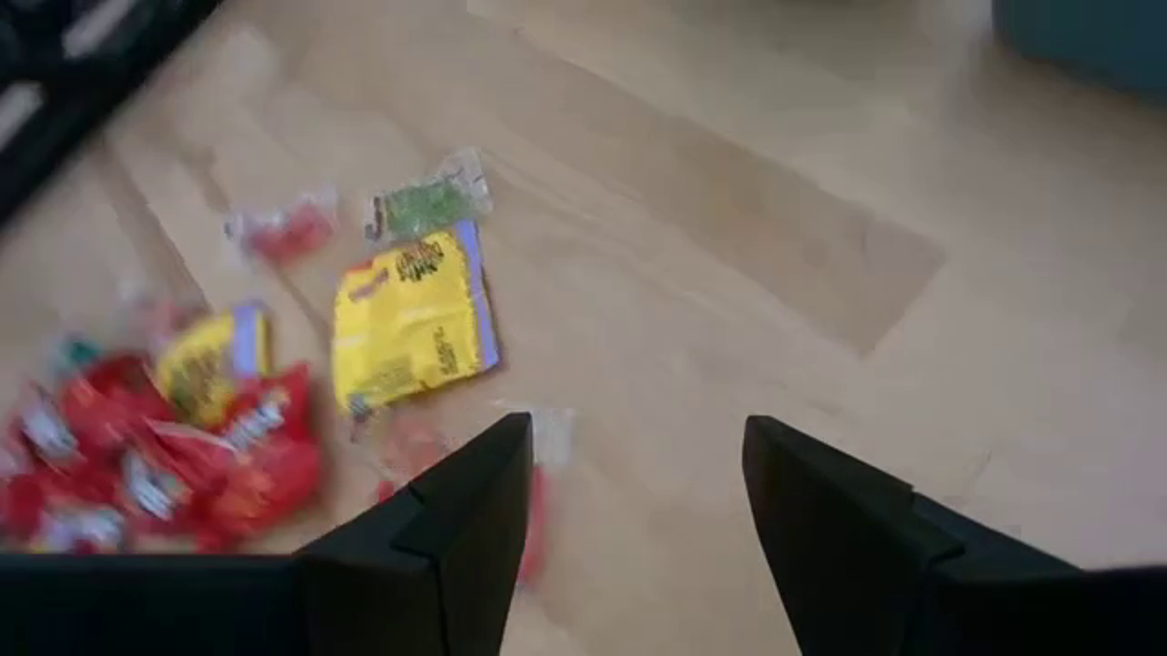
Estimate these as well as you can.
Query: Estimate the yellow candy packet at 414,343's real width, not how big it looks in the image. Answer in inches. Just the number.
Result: 3.0
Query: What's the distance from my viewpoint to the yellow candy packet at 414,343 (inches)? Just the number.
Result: 10.2
